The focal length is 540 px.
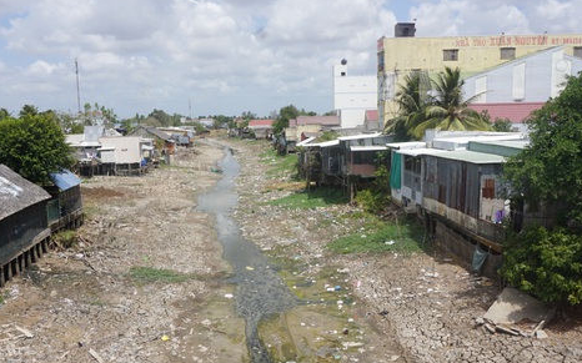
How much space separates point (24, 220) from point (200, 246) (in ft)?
25.5

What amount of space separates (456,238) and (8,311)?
1379 centimetres

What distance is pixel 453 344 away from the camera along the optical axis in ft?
40.8

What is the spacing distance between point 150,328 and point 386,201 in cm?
1439

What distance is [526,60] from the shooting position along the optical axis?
122 feet

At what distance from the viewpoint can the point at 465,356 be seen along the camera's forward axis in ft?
38.8

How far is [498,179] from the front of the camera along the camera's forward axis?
1404 centimetres

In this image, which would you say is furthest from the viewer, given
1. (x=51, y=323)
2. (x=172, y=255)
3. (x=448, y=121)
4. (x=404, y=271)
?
(x=448, y=121)

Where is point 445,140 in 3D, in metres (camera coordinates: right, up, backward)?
(5.94, 1.58, -21.16)

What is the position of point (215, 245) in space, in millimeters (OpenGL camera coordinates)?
(-3441, -2897, -24302)

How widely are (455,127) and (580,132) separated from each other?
15.4 meters

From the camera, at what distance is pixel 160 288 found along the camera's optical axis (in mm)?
17580

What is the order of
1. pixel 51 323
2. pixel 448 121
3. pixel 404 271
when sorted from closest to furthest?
pixel 51 323 < pixel 404 271 < pixel 448 121

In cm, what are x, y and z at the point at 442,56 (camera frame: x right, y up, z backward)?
(1321, 1089, -4807)

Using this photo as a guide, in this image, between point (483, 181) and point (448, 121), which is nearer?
point (483, 181)

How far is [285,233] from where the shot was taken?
83.8 ft

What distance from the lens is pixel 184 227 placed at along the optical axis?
2769 cm

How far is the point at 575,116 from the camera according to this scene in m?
12.3

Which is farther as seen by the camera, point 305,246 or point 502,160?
point 305,246

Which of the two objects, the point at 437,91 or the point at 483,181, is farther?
the point at 437,91

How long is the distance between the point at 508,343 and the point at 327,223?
14163 millimetres

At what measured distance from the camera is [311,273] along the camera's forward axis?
19.1m

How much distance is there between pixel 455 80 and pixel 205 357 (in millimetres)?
20558
